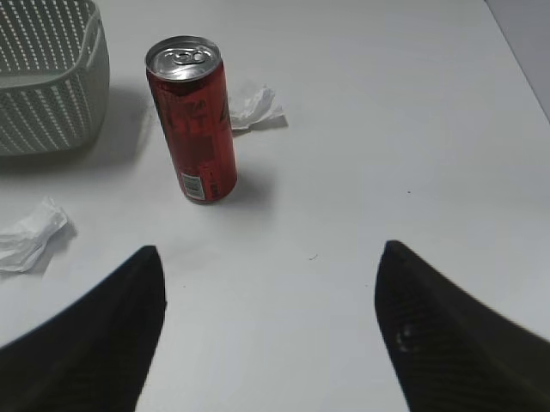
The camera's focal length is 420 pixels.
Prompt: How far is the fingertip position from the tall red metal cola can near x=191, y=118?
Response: About 21.6 centimetres from the tall red metal cola can near x=191, y=118.

